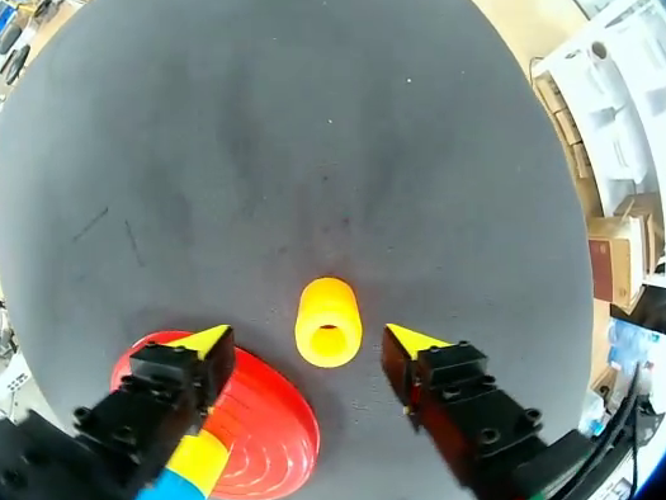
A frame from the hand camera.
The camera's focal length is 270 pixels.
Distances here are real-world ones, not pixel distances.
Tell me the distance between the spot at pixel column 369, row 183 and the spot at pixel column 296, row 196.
1.6 in
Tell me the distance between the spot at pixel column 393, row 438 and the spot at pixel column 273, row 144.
8.6 in
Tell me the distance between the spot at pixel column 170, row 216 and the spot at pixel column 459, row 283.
7.2 in
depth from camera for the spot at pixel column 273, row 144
5.6 in
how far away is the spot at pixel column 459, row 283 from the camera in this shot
5.9 in
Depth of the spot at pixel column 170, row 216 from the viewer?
5.7 in
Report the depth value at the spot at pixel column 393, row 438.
6.4 in
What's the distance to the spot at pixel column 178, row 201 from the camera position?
5.7 in
